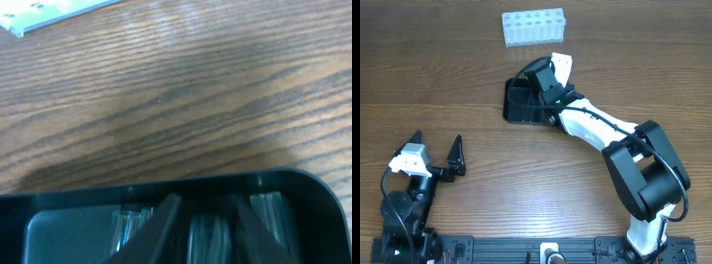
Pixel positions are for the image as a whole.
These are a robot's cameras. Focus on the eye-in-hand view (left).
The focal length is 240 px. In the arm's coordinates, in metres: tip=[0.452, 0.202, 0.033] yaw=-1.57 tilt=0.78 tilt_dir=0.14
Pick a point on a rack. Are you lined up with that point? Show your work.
Rack: at (37, 15)
Spot straight below the gripper: (213, 206)
Gap right in the picture ≈ -0.138 m
Gap up in the picture ≈ 0.137 m
Picture right, in the arm's axes = (cos(yaw), sin(yaw)) = (cos(-1.57), sin(-1.57)) = (0.001, -1.000)
Picture up, in the arm's axes = (-sin(yaw), cos(yaw)) = (1.000, 0.001)
Move = gap right · picture right + gap up · picture up = -0.138 · (0.001, -1.000) + 0.137 · (1.000, 0.001) = (0.137, 0.138) m
Goal = tip + move = (0.452, 0.202) + (0.137, 0.138) = (0.589, 0.340) m
Length of the move = √(0.137² + 0.138²) = 0.194 m
Lined up (within 0.02 m)? 0.194 ≥ 0.02, so no
